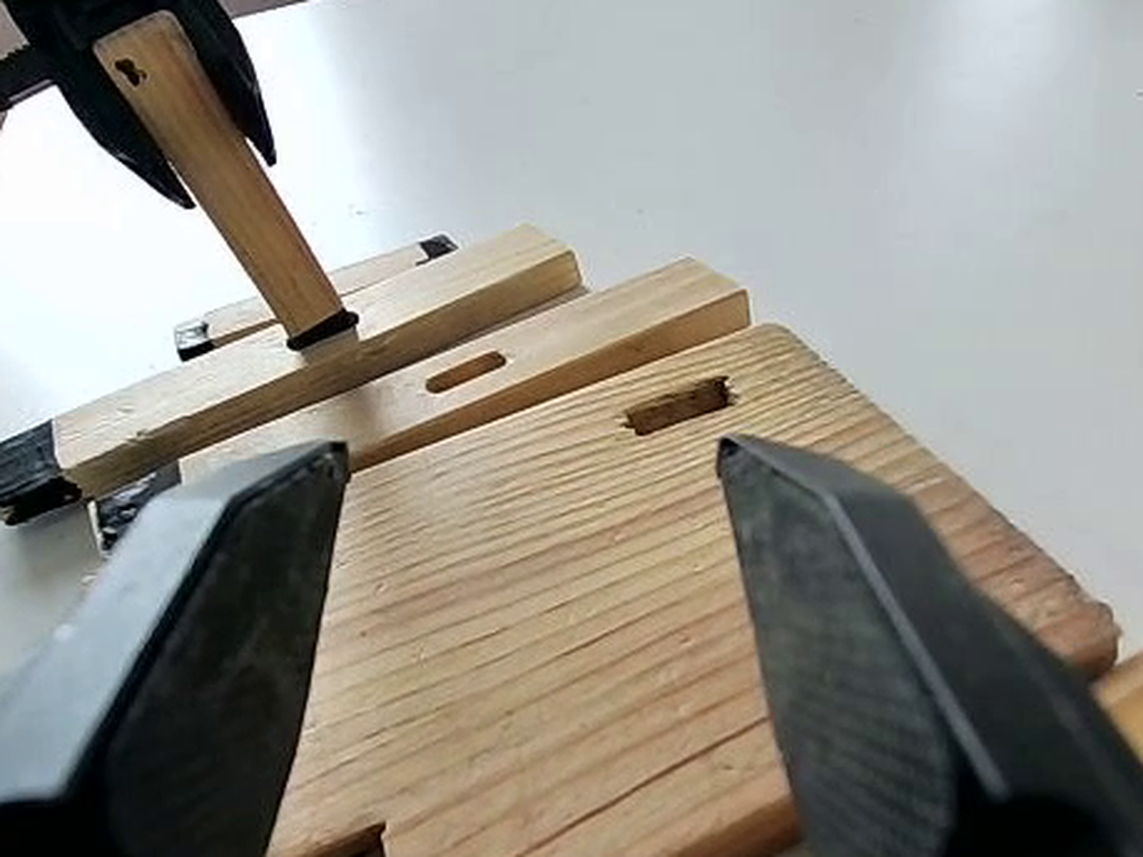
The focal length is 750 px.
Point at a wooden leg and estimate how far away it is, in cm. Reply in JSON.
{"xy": [153, 63], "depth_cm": 22.7}
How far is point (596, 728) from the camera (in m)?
0.159
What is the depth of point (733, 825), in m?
0.142
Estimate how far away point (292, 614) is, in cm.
8.4
